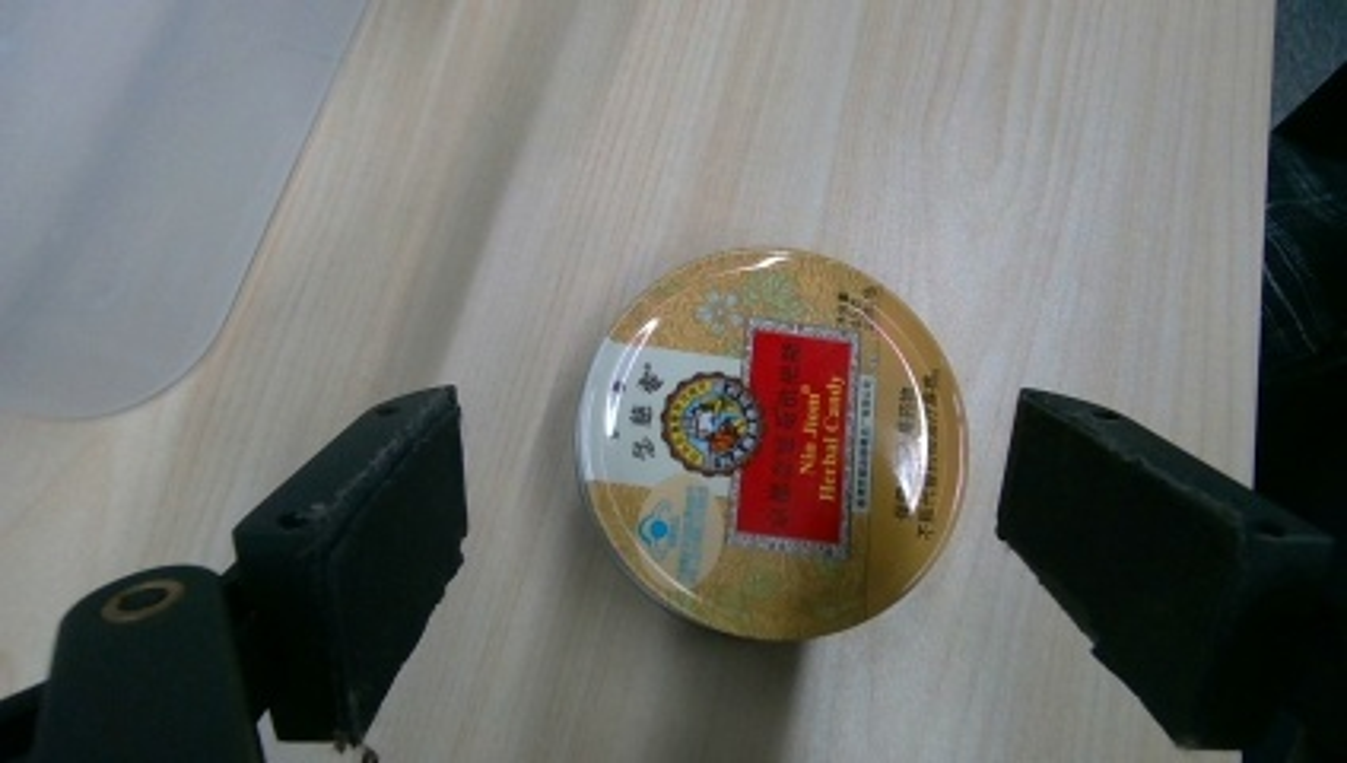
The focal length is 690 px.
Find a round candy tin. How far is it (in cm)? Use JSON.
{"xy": [770, 440], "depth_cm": 12.1}
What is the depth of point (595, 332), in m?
0.148
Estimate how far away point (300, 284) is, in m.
0.147
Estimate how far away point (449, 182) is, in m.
0.154
